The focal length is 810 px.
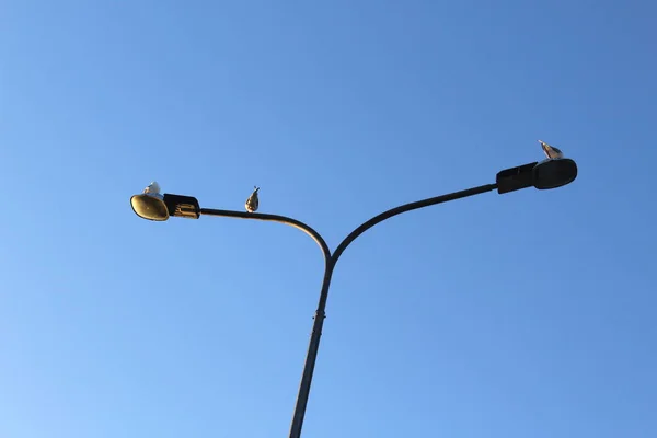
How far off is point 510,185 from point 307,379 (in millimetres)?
3402

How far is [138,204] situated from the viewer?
998cm

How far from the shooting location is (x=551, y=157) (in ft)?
30.5

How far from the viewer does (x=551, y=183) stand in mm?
9305

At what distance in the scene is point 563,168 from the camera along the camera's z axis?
9.23 metres

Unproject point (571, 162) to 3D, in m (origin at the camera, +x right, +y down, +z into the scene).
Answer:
(2.79, -0.65, 9.27)

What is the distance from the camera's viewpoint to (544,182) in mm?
9305

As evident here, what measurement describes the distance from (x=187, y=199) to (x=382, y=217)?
8.04ft

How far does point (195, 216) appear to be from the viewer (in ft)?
33.2

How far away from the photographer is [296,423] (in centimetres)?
763

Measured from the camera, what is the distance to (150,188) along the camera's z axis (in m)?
9.99

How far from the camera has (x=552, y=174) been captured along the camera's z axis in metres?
9.26

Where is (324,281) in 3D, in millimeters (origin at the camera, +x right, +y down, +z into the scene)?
(-42, 690, 8836)

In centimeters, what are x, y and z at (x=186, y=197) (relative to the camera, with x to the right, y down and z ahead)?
(-177, -27, 1005)
